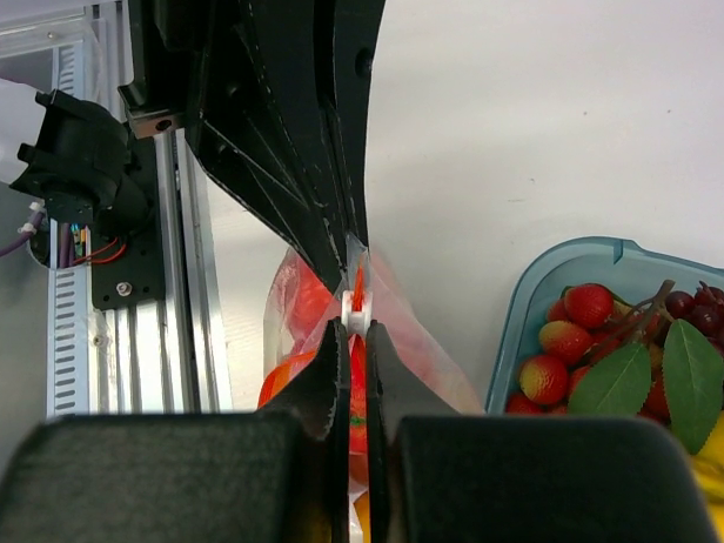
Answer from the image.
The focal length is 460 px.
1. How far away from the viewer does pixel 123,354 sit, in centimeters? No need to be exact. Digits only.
44
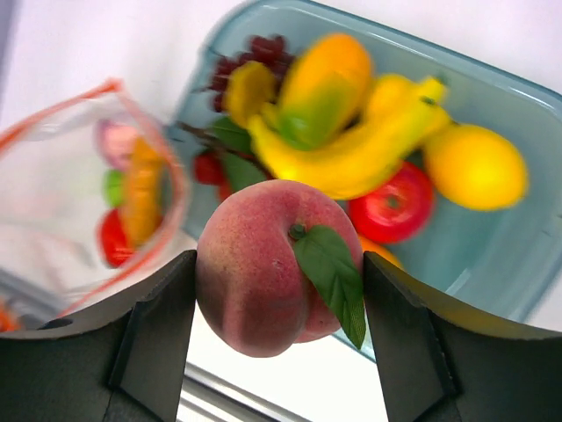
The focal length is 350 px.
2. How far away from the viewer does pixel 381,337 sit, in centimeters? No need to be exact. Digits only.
12
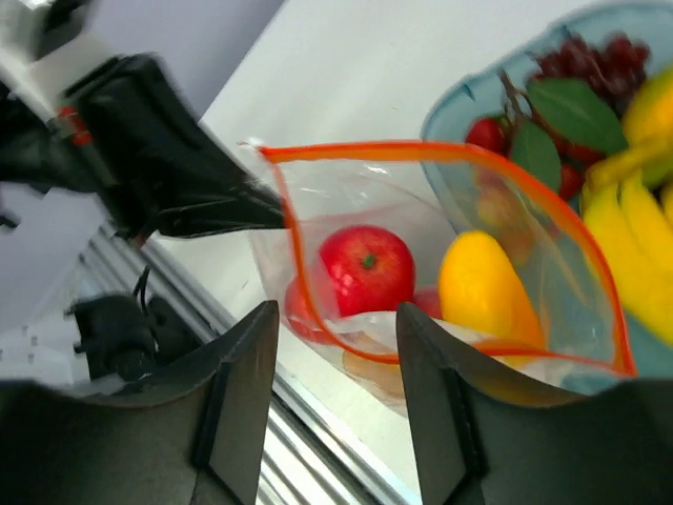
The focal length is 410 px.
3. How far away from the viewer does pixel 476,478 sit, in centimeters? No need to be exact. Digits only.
7
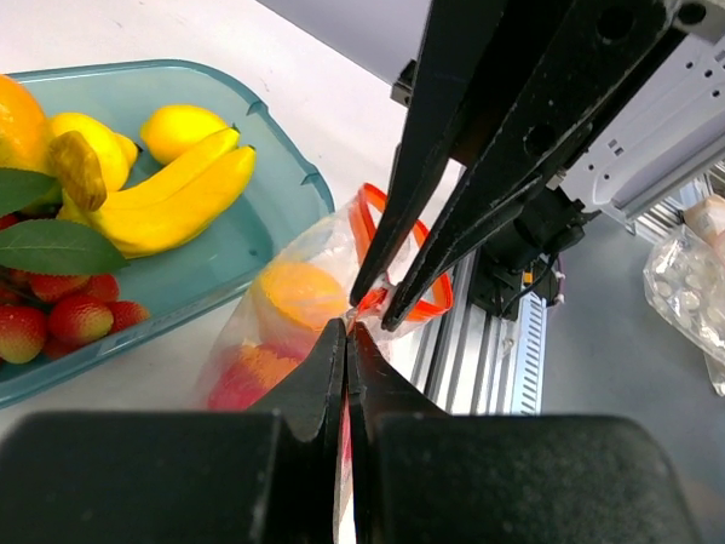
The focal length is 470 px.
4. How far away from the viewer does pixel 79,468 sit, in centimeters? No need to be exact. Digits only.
3
